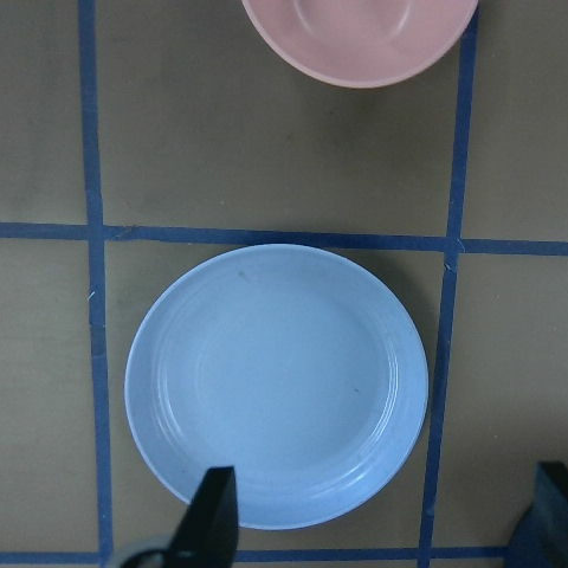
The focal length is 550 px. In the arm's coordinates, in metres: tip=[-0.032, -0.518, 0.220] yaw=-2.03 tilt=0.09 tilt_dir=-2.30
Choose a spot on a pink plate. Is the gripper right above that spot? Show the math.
Pink plate: pixel (343, 42)
Going straight down, the gripper lands at: (333, 324)
Gap right in the image ≈ 0.011 m
Gap up in the image ≈ 0.181 m
Image right, in the arm's axes = (cos(yaw), sin(yaw)) = (cos(-2.03), sin(-2.03)) = (-0.443, -0.896)
Image up, in the arm's axes = (-sin(yaw), cos(yaw)) = (0.896, -0.443)
Move = gap right × image right + gap up × image up = 0.011 × (-0.443, -0.896) + 0.181 × (0.896, -0.443) = (0.157, -0.090) m
Goal = tip + move = (-0.032, -0.518) + (0.157, -0.090) = (0.125, -0.608) m
Length of the move = √(0.157² + (-0.090)²) = 0.181 m
Lined up (within 0.02 m)? 0.181 ≥ 0.02, so no
